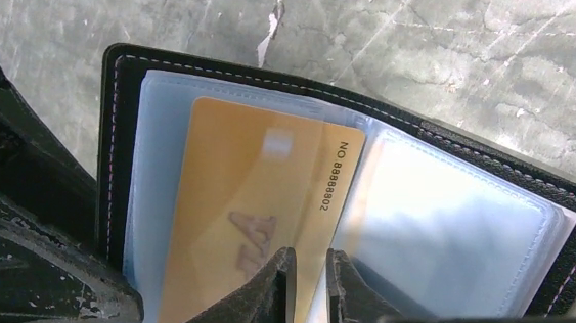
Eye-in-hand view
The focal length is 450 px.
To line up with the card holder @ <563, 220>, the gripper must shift right.
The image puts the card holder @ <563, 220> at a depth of 4.3 inches.
